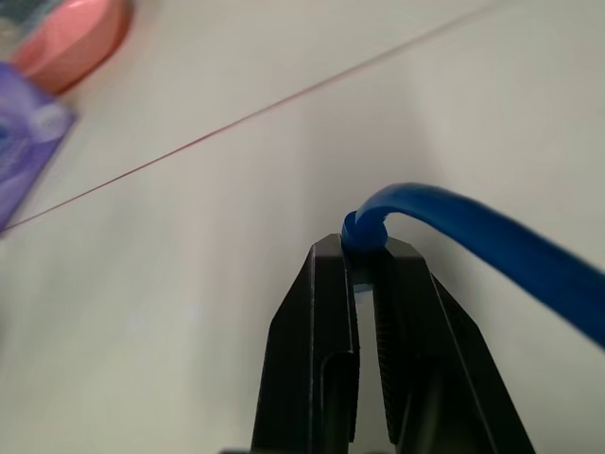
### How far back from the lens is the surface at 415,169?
5.5 inches

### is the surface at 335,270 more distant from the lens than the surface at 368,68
no

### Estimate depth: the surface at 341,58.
7.5 inches

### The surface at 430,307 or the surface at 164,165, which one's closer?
the surface at 430,307

